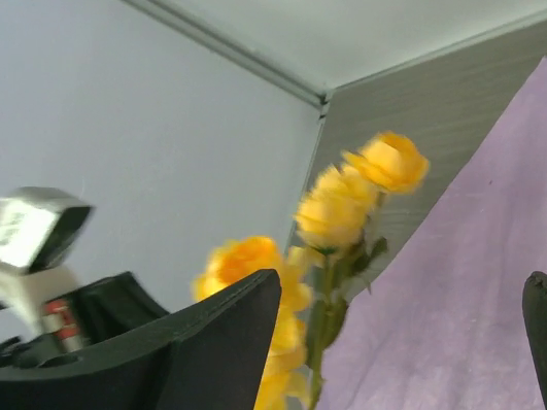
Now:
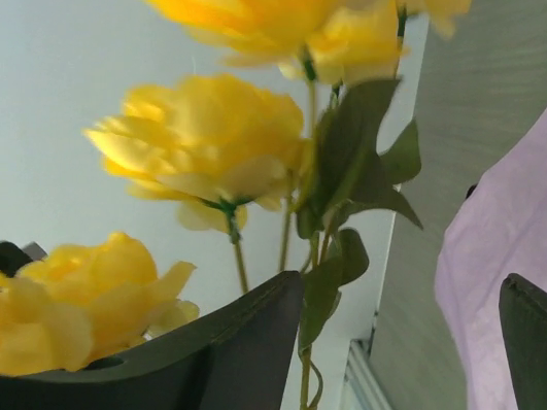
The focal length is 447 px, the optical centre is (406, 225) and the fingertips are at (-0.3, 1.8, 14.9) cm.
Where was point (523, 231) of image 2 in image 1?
[384, 340]
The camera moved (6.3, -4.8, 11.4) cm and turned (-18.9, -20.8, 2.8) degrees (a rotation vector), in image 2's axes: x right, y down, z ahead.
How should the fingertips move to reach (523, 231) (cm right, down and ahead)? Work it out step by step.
Match in image 1: (384, 340)
Lens distortion: small
With the camera's turn undone = (384, 340) rotated by (18.9, 20.8, -2.8) degrees = (553, 187)
Parallax in y = 187 - 231 = -44 px
Pixels from centre = 187 - 225 = -38 px
Depth = (focal length * move down - pixels from centre * move ahead) / parallax = (447 * (-4.8) - (-38) * 11.4) / (-44) = (-2145.6 - (-433.2)) / (-44) = -1712.4 / (-44) = 38.9 cm
Right of the camera = (x - centre x) * depth / focal length = (523 - 406) * 38.9 / 447 = 10.2 cm
Down from the camera = (y - centre y) * depth / focal length = (231 - 225) * 38.9 / 447 = 0.5 cm
From the fingertips = (right, down, depth) - fingertips = (10.2, 0.5, 38.9) - (-0.3, 1.8, 14.9) = (10.5, -1.3, 24.0) cm
Is that point where the fingertips would close? no
